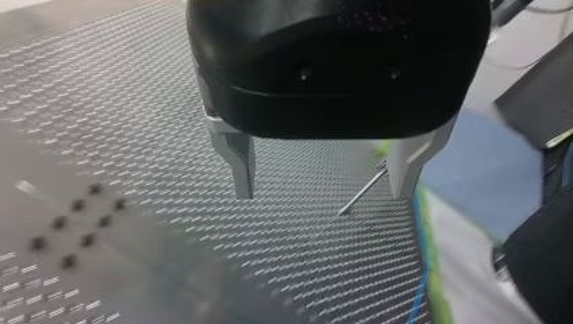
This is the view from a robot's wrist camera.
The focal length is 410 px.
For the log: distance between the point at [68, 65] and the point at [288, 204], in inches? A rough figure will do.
14
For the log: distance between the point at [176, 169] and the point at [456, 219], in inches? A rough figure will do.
32
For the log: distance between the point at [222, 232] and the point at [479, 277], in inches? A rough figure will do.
27
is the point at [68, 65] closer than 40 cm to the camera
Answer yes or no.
No
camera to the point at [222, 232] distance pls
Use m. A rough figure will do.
0.51
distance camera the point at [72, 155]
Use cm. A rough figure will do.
45
